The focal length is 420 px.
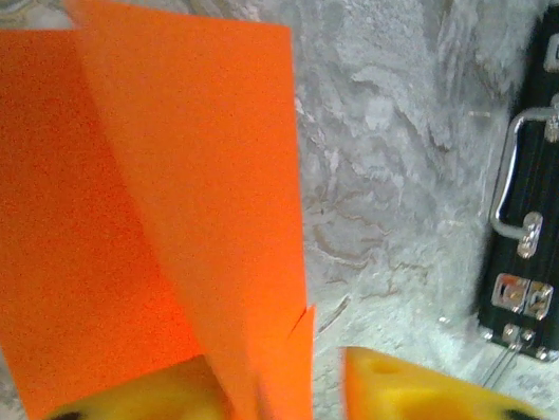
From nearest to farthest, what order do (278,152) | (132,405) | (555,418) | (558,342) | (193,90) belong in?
(132,405) < (193,90) < (278,152) < (558,342) < (555,418)

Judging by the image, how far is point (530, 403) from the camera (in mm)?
634

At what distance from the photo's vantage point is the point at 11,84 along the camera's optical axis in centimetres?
7.8

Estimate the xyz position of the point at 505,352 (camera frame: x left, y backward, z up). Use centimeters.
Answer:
(-31.0, -55.7, -19.6)

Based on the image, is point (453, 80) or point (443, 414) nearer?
point (443, 414)

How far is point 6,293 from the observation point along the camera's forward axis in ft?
0.279

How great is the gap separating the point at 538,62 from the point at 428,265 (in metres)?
0.201

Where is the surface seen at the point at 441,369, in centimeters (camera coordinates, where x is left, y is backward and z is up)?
(-13.5, -34.0, -13.3)

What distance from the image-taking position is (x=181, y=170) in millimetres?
111

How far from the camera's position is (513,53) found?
1.019 feet

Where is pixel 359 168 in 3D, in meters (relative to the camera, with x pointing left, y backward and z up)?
(-0.035, -0.180, 0.018)

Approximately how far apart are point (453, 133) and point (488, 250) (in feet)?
0.549

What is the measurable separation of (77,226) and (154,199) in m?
0.020

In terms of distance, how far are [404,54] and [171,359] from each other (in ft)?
0.527

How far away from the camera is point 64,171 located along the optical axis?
0.288ft

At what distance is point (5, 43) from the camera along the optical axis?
0.251ft

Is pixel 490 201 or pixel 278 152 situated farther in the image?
pixel 490 201

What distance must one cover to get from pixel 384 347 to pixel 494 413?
0.617 ft

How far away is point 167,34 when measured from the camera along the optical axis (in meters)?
0.101

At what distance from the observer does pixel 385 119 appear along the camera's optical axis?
0.617ft

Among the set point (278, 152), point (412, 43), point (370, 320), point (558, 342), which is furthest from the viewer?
point (558, 342)

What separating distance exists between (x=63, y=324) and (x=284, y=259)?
7.8 centimetres

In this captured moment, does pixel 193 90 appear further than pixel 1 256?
Yes
